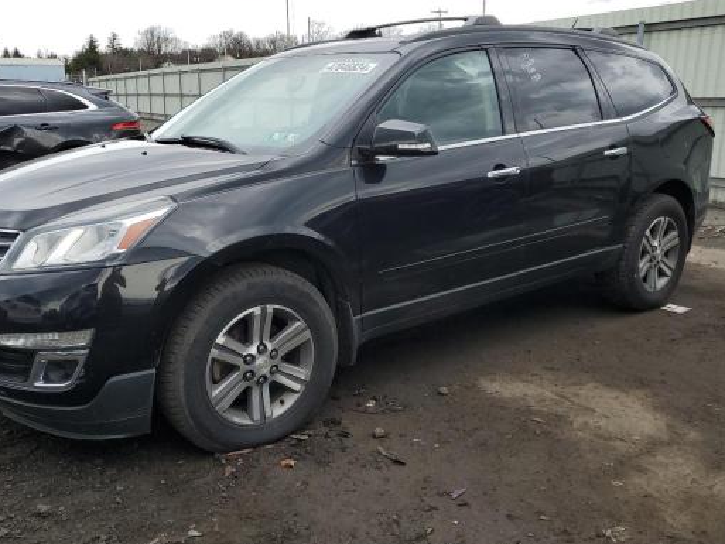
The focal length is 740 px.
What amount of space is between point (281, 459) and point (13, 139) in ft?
23.3

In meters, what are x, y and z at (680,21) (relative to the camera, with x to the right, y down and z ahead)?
(4.05, -3.19, 9.62)

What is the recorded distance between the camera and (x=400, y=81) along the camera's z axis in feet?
12.2

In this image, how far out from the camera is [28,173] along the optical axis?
349 centimetres

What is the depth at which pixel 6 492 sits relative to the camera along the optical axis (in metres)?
2.91

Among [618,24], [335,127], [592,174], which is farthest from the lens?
[618,24]

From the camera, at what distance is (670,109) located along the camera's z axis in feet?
17.1

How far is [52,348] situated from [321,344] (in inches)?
45.6

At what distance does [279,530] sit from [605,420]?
1.78 m

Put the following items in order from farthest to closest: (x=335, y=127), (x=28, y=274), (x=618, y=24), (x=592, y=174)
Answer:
1. (x=618, y=24)
2. (x=592, y=174)
3. (x=335, y=127)
4. (x=28, y=274)

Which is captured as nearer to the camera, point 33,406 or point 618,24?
point 33,406

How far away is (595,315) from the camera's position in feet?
17.2

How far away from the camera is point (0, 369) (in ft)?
9.42

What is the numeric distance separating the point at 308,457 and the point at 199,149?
160cm

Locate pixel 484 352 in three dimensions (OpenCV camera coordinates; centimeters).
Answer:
(73, 49, 452)

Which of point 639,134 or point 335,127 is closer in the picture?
point 335,127

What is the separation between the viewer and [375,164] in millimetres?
3509

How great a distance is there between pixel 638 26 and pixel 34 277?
9373mm

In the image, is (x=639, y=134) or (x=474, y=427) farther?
(x=639, y=134)

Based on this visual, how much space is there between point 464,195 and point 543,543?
1806mm

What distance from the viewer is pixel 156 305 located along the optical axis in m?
2.86

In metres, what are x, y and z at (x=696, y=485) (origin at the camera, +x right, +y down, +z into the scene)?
(1.36, 0.87, 3.09)

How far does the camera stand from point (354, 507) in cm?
287
